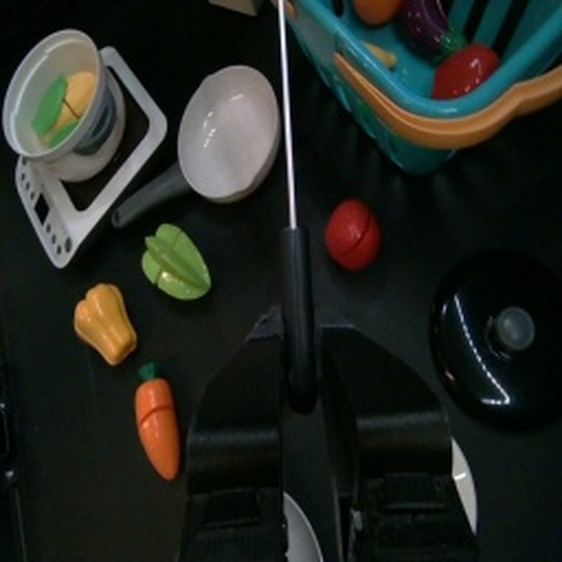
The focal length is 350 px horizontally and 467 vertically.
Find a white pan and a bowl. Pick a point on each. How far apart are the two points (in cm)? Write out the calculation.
White pan: pixel (229, 132), depth ≈ 40.5 cm
Bowl: pixel (66, 99), depth ≈ 41.1 cm
Offset in the image plane ≈ 19.9 cm
Depth offset = 41.1 − 40.5 = 0.6 cm
Straight-line distance = √(offset in the image plane² + depth offset²) = √(19.9² + 0.6²) = 19.9 cm
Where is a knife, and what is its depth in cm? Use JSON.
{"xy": [293, 286], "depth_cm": 12.0}
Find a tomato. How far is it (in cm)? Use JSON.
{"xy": [352, 231], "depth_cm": 31.9}
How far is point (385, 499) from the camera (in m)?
0.07
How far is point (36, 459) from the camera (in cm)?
40.4
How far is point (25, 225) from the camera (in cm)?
47.7
